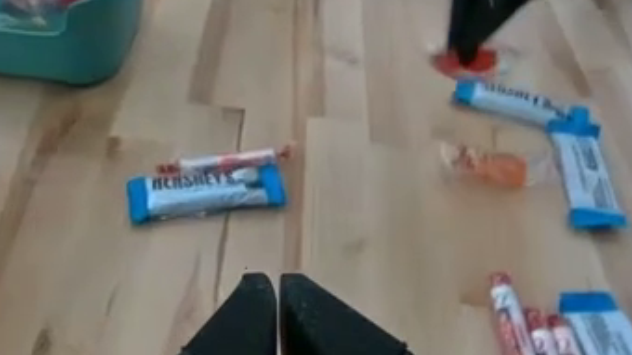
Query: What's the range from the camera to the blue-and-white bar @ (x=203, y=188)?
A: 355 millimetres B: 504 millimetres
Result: A: 355 millimetres
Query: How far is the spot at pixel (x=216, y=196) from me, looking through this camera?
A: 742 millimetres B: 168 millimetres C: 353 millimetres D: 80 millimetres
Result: C: 353 millimetres
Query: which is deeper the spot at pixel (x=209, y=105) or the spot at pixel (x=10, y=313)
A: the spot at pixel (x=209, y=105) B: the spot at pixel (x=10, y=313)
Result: A: the spot at pixel (x=209, y=105)
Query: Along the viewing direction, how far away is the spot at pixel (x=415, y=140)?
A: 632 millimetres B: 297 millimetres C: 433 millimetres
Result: C: 433 millimetres
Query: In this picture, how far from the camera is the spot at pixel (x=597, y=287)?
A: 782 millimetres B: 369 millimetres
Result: B: 369 millimetres
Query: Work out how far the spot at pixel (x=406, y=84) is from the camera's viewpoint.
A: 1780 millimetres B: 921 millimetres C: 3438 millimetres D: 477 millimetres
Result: D: 477 millimetres
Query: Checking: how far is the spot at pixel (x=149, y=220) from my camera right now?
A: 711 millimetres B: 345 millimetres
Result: B: 345 millimetres
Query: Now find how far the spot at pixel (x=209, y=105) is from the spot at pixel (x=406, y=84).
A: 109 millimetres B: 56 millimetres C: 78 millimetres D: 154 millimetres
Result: D: 154 millimetres
